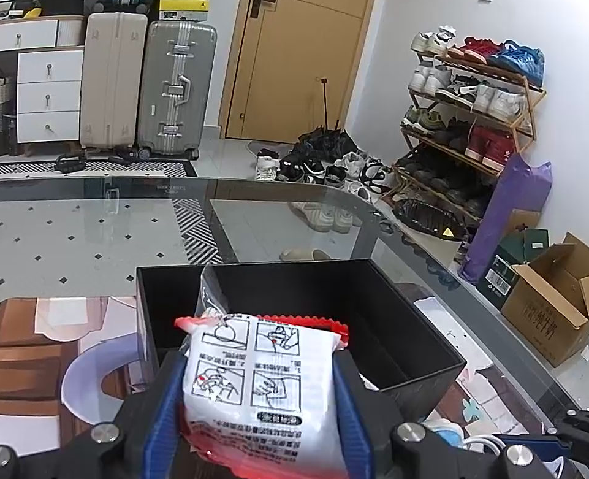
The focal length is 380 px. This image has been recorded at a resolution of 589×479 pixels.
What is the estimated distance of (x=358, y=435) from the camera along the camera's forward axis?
0.258 feet

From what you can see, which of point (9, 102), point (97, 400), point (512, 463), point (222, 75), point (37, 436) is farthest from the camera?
point (222, 75)

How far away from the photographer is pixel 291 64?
235.7 cm

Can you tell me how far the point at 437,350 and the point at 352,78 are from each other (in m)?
2.688

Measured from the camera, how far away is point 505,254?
1.313 m

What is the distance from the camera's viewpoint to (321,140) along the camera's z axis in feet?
7.827

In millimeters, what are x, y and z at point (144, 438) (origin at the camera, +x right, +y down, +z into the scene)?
(-33, 44, 71)

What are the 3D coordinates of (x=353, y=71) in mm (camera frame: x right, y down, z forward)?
(448, -1229, 2550)

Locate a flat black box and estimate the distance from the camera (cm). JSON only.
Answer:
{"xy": [201, 475], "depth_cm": 14.9}

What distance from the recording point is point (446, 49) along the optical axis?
60.82 inches

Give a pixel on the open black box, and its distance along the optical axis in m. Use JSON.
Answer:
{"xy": [338, 293], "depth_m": 0.295}

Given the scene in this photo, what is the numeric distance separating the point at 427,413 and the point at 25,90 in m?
2.010

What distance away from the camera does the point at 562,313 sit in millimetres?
962

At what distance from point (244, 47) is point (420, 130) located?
123.8 centimetres

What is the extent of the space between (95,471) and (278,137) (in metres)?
2.661

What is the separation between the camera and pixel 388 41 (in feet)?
7.544

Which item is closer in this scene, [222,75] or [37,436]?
[37,436]

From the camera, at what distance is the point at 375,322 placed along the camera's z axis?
278 millimetres

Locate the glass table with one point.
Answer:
(16,236)

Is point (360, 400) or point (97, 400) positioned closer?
point (360, 400)
